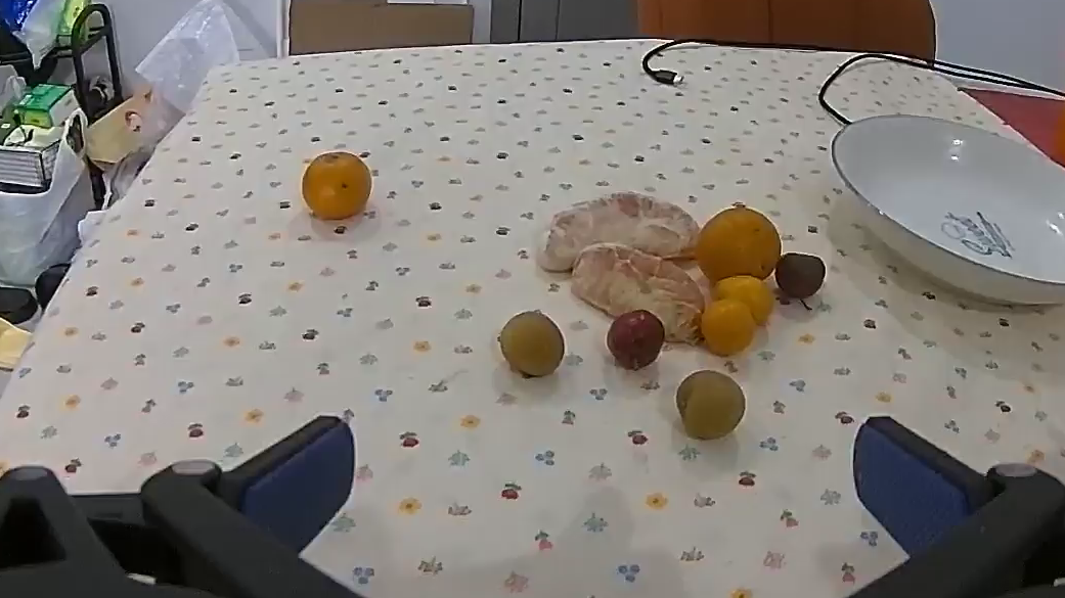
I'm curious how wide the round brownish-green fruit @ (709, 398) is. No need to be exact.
Something like 26 mm.

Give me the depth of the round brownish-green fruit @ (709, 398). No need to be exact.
I'd say 290 mm.

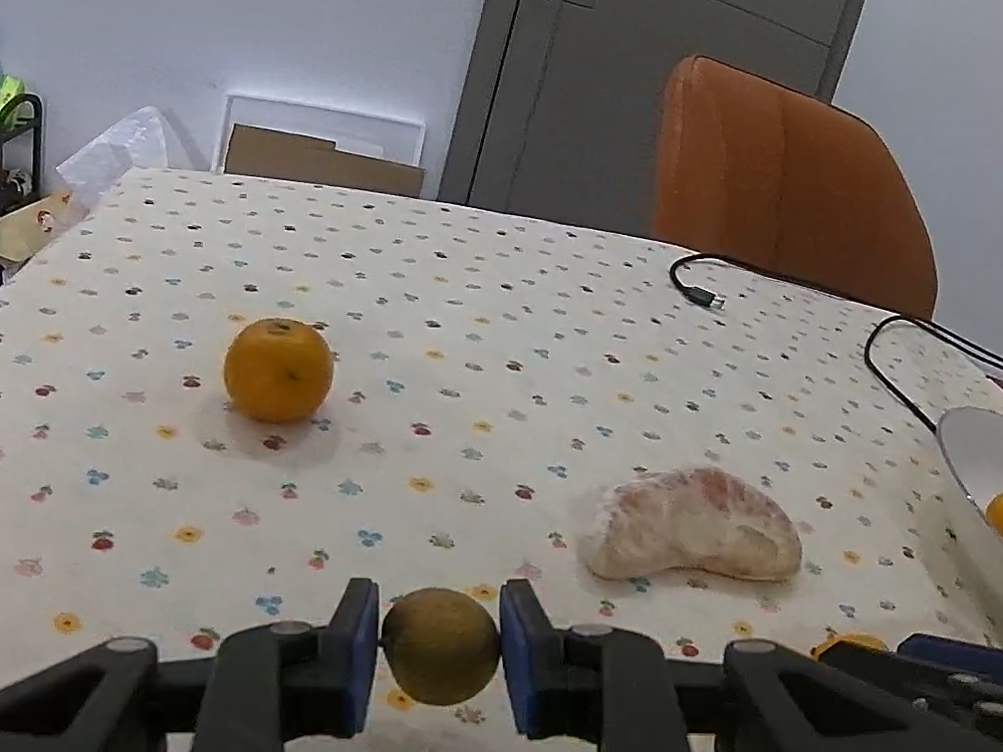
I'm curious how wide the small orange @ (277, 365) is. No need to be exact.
Something like 38 mm.

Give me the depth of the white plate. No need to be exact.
I'd say 334 mm.

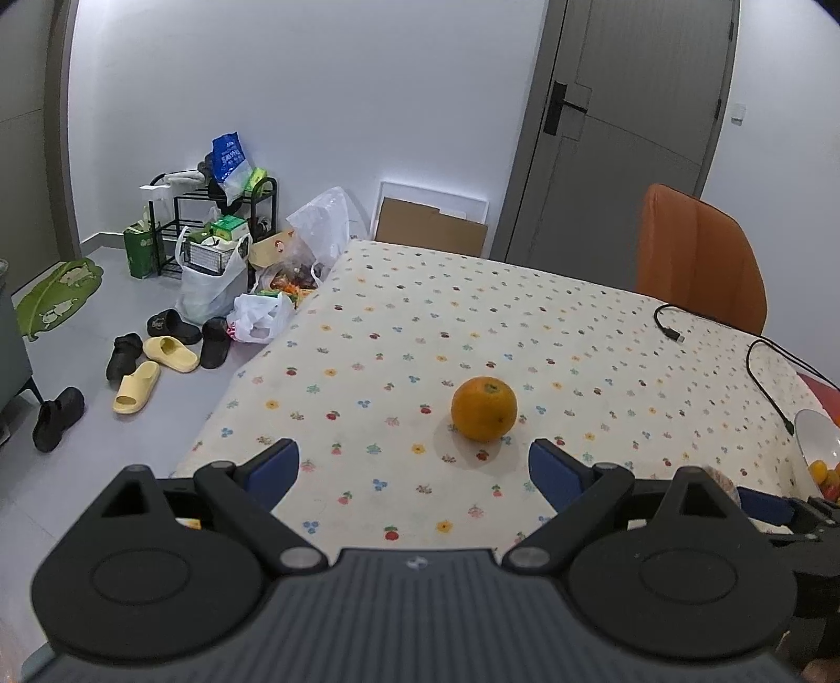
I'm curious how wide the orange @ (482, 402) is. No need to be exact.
Something like 38 mm.

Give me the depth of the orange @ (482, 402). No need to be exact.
I'd say 211 mm.

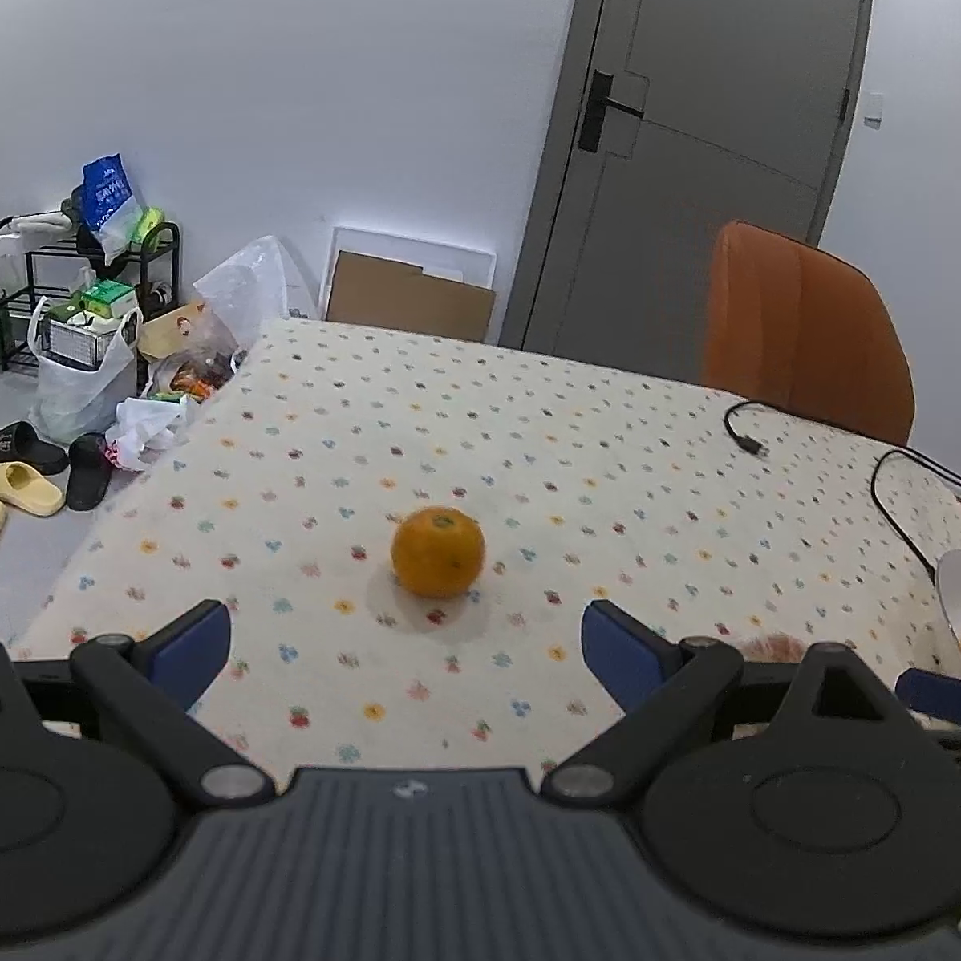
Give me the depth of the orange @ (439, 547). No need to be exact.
I'd say 234 mm.

